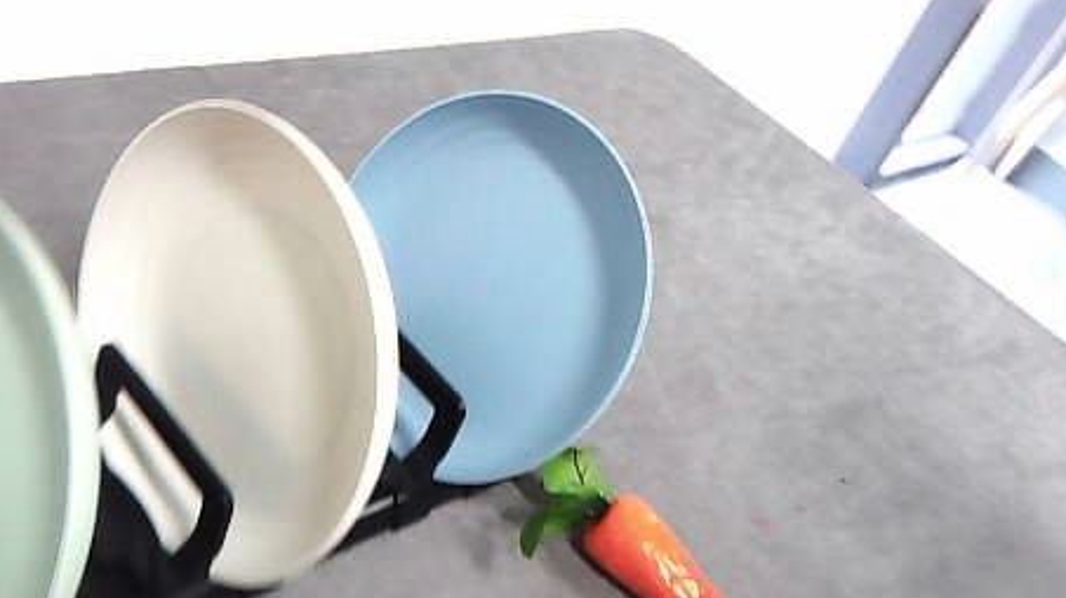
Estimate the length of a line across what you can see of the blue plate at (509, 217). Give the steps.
Real size ≈ 18.4 cm
Edge pixels: (468, 94), (570, 442)
Apparent size = √((570 − 468)² + (442 − 94)²) = 363 px
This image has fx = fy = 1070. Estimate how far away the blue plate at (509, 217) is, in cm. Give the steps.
Depth = focal length × real size / apparent size = 1070 × 18.4 / 363 = 54.2 cm
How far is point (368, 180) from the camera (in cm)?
56.2
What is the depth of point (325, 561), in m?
0.529
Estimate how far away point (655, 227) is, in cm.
83.4
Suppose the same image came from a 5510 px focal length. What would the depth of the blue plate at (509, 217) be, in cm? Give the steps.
Depth = focal length × real size / apparent size = 5510 × 18.4 / 363 = 279.3 cm
